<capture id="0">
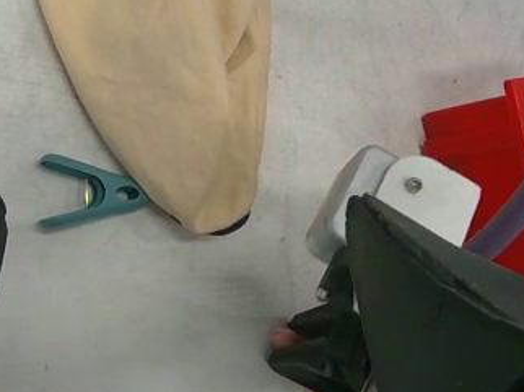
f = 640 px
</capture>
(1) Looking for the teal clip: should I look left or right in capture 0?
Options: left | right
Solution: left
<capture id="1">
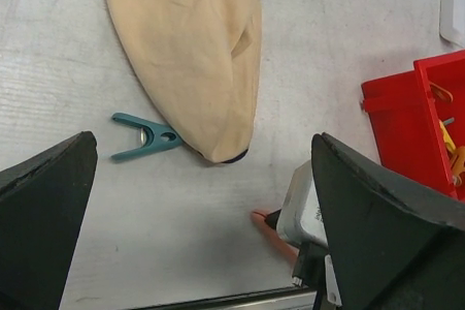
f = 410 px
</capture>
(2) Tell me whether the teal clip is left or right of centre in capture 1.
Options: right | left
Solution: left
